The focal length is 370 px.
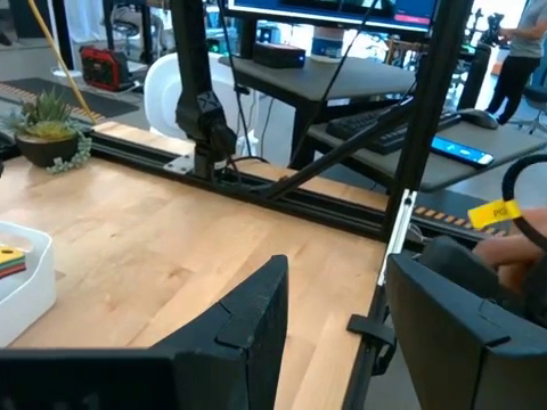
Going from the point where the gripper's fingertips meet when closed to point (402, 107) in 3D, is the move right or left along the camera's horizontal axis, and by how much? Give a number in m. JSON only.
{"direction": "right", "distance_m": 0.166}

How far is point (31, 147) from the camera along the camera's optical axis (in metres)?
0.702

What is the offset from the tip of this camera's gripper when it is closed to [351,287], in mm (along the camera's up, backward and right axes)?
(-97, -406, 91)

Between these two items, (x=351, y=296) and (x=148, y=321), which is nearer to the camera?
(x=148, y=321)

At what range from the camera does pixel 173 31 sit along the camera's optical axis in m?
0.578

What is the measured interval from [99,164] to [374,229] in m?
0.555

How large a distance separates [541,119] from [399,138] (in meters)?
4.351

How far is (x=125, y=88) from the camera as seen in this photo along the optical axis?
404.2 centimetres

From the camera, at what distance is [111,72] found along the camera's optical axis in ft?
12.746

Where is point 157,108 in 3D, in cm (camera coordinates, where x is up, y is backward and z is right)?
(36.9, -146.0, -44.0)

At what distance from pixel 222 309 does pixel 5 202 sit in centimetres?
69.7

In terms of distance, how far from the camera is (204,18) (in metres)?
0.576

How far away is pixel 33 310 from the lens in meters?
0.413

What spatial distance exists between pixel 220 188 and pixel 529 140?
2.828 feet

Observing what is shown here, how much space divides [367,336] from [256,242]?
229 mm

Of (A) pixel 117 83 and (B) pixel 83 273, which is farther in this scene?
(A) pixel 117 83

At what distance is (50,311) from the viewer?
1.448 feet

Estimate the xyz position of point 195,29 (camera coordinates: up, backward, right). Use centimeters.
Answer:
(26.7, -57.1, -11.7)

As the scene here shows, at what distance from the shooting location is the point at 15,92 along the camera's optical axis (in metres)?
3.500

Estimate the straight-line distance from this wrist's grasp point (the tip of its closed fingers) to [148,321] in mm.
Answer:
386

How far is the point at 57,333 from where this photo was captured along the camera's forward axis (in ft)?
1.362

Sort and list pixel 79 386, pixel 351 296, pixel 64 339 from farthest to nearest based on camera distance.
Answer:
pixel 351 296, pixel 64 339, pixel 79 386

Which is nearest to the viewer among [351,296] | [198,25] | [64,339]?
[64,339]

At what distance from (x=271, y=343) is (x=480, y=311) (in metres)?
0.041

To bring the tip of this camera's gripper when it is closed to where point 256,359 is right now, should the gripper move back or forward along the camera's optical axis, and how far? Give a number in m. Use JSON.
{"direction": "back", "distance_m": 0.043}

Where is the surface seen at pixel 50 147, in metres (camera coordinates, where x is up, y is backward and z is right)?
(0.105, -0.707, -0.405)

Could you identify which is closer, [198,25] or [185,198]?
[198,25]
